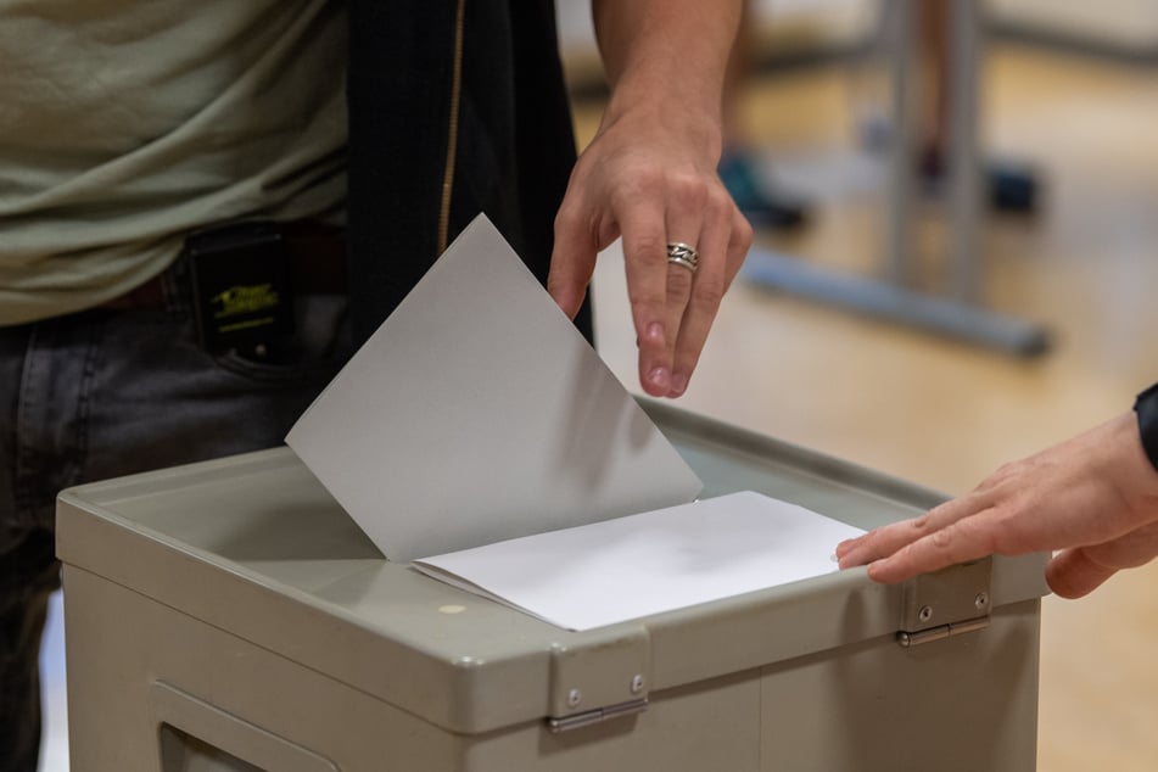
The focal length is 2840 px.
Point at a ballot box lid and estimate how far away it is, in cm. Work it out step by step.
Pixel: (474, 643)
Edge pixels: (65, 563), (1044, 592)
Apparent size = √((1044 − 65)² + (592 − 563)²) = 979 px
Actual size ≈ 44.4 cm
Depth = focal length × actual size / apparent size = 2840 × 44.4 / 979 = 128.8 cm
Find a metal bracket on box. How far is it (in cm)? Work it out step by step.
Pixel: (599, 678)
Edge pixels: (547, 716), (650, 641)
Apparent size = √((650 − 547)² + (716 − 641)²) = 127 px
Actual size ≈ 5.5 cm
Depth = focal length × actual size / apparent size = 2840 × 5.5 / 127 = 123.0 cm
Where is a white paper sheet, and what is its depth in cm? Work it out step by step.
Pixel: (648, 561)
Edge pixels: (418, 569), (860, 532)
Apparent size = √((860 − 418)² + (569 − 532)²) = 444 px
Actual size ≈ 20.6 cm
Depth = focal length × actual size / apparent size = 2840 × 20.6 / 444 = 131.8 cm
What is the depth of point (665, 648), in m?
1.233
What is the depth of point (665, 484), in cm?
140.5
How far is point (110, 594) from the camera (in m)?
1.366
